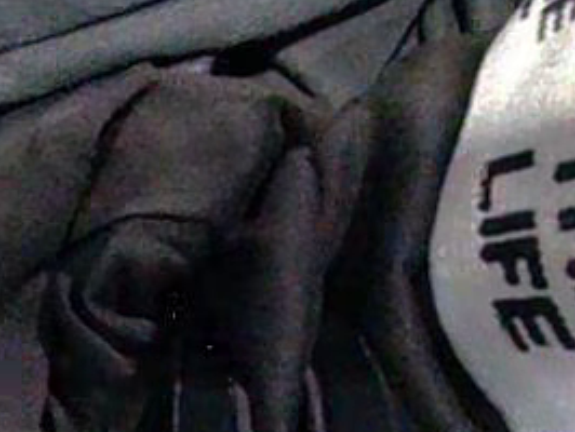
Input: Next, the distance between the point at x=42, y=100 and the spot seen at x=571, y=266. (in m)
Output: approx 0.067 m
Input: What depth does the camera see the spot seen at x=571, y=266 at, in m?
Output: Around 0.085 m.
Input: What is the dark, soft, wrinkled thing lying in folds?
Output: It looks like a piece of dark fabric, possibly clothing.
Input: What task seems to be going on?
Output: Probably handling or sorting clothes
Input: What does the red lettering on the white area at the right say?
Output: The lettering there is black, not red, and one readable word is "LIFE".
